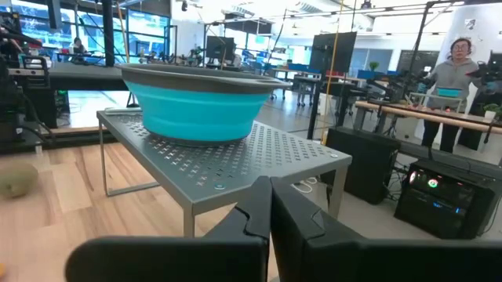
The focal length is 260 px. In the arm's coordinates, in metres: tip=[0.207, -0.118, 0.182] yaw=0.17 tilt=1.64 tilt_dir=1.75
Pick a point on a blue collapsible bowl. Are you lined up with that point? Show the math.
Blue collapsible bowl: at (197, 103)
Spot straight below the gripper: below the image
Error right in the image ≈ -0.062 m
Error up in the image ≈ 0.151 m
Image right, in the arm's axes = (cos(yaw), sin(yaw)) = (cos(0.17), sin(0.17)) = (0.986, 0.169)
Image up, in the arm's axes = (-sin(yaw), cos(yaw)) = (-0.169, 0.986)
Move = error right · image right + error up · image up = -0.062 · (0.986, 0.169) + 0.151 · (-0.169, 0.986) = (-0.087, 0.138) m
New position = tip + move = (0.207, -0.118) + (-0.087, 0.138) = (0.120, 0.020) m
Distance to move = √((-0.087)² + 0.138²) = 0.163 m
Lined up (within 0.02 m)? 0.163 ≥ 0.02, so no
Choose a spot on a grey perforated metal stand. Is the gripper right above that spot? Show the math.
Grey perforated metal stand: at (259, 160)
Spot straight below the gripper: below the image
Error right in the image ≈ 0.006 m
Error up in the image ≈ 0.166 m
Image right, in the arm's axes = (cos(yaw), sin(yaw)) = (cos(0.17), sin(0.17)) = (0.986, 0.169)
Image up, in the arm's axes = (-sin(yaw), cos(yaw)) = (-0.169, 0.986)
Move = error right · image right + error up · image up = 0.006 · (0.986, 0.169) + 0.166 · (-0.169, 0.986) = (-0.022, 0.165) m
New position = tip + move = (0.207, -0.118) + (-0.022, 0.165) = (0.185, 0.047) m
Distance to move = √((-0.022)² + 0.165²) = 0.166 m
Lined up (within 0.02 m)? 0.166 ≥ 0.02, so no
